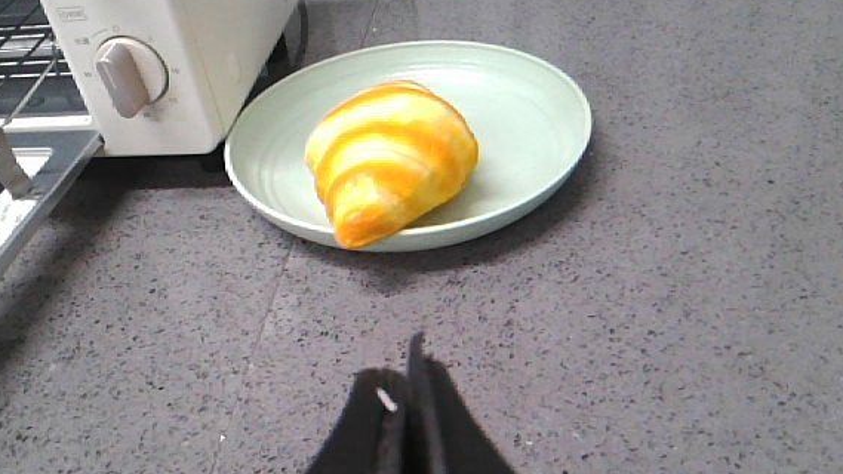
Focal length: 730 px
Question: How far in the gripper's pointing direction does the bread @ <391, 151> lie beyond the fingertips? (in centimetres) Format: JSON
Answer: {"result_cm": 21.1}

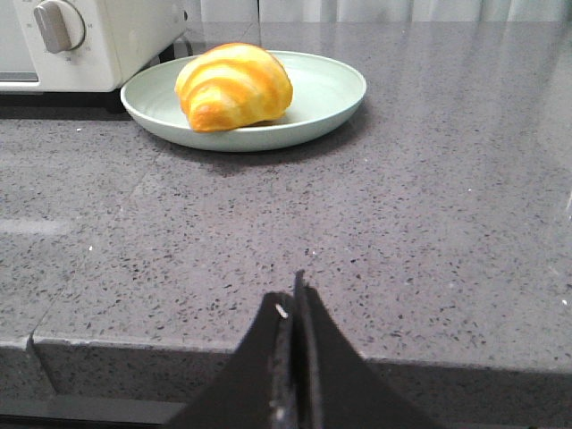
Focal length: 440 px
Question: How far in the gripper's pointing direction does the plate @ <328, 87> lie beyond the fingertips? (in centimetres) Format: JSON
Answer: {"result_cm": 31.6}

